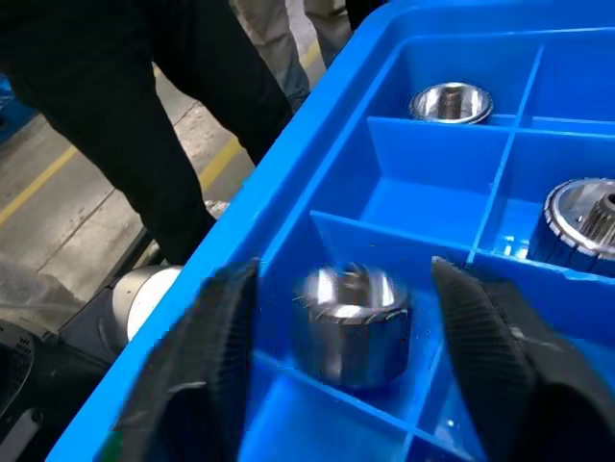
[request] Tell me the distance from the camera to the spot at (393, 126). Use centimetres. Round it.
[reply] Approximately 16 centimetres.
[request] What distance is the roller at (352, 323) from the camera at? Use centimetres. Round it.
[reply] 11 centimetres or so.
[request] Looking at this photo, would you say the spot at (597, 55) is nearer to the camera than the spot at (369, 21)?
[reply] Yep.
[request] How far away from the viewer does the spot at (348, 169) sit? Use centimetres. Round it.
[reply] Estimated at 15 centimetres.
